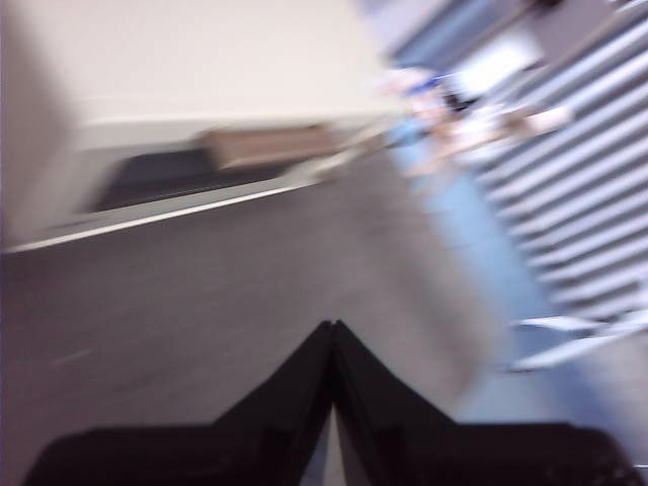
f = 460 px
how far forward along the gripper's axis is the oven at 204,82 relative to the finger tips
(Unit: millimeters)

Roughly 193 mm

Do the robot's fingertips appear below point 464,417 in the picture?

No

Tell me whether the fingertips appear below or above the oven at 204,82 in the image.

Below

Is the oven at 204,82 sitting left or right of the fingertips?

Left

